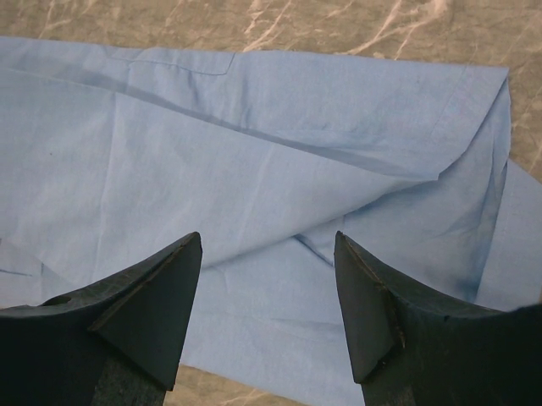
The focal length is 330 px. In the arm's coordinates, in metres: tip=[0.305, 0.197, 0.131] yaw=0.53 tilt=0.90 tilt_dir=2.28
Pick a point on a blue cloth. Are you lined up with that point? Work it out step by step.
Blue cloth: pixel (266, 152)
Going straight down, the gripper lands at: (302, 226)
Gap right in the image ≈ -0.028 m
Gap up in the image ≈ 0.057 m
Image right, in the arm's axes = (cos(yaw), sin(yaw)) = (cos(0.53), sin(0.53)) = (0.863, 0.506)
Image up, in the arm's axes = (-sin(yaw), cos(yaw)) = (-0.506, 0.863)
Move = gap right × image right + gap up × image up = -0.028 × (0.863, 0.506) + 0.057 × (-0.506, 0.863) = (-0.053, 0.035) m
Goal = tip + move = (0.305, 0.197) + (-0.053, 0.035) = (0.252, 0.232) m
Distance to move = √((-0.053)² + 0.035²) = 0.064 m
Lined up (within 0.02 m)? 0.064 ≥ 0.02, so no
